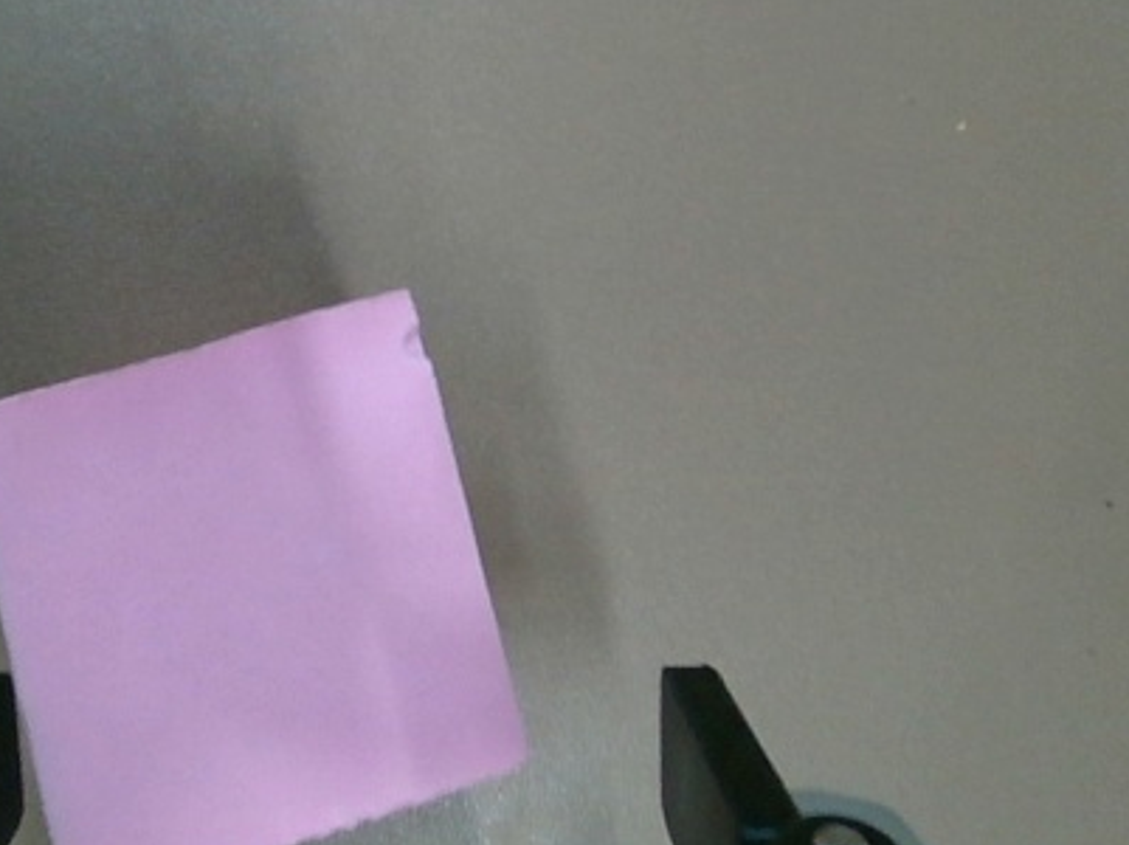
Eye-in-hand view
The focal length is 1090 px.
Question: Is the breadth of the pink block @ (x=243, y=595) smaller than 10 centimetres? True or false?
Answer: true

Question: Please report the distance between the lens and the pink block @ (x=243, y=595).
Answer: 13.5 centimetres.

